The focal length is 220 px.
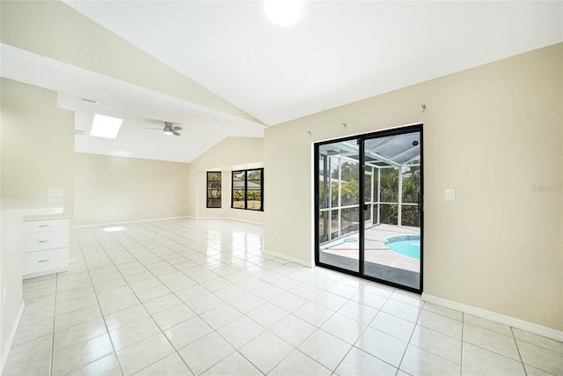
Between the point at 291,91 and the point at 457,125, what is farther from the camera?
the point at 291,91

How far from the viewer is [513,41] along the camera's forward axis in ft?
6.13

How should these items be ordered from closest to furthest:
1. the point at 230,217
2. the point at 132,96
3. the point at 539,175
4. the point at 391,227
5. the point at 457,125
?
the point at 539,175, the point at 457,125, the point at 132,96, the point at 391,227, the point at 230,217

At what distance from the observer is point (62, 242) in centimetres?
330

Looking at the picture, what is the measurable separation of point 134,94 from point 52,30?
84cm

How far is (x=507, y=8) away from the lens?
5.36 feet

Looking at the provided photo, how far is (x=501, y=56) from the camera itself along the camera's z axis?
2014 millimetres

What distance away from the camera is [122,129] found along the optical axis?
19.3 ft

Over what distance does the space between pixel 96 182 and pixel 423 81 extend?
9.22 meters

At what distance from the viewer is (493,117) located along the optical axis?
6.82 ft

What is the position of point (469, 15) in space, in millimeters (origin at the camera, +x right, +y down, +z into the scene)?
(1488, -1366, 1712)

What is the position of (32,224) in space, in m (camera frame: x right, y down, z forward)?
(-3.57, 0.53, 3.09)

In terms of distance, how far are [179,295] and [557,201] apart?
12.5 feet

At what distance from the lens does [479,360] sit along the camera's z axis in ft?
5.30

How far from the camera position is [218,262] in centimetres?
375

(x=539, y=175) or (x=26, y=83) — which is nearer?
(x=539, y=175)

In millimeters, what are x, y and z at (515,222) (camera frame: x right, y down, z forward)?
(2151, 316, 1989)

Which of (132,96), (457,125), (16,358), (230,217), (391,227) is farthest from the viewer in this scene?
(230,217)

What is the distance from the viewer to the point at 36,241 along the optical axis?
10.2 feet

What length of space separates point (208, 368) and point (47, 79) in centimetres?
364

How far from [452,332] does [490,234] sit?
99 cm

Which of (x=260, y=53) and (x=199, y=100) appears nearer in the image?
(x=260, y=53)

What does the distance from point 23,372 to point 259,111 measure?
3.63 metres
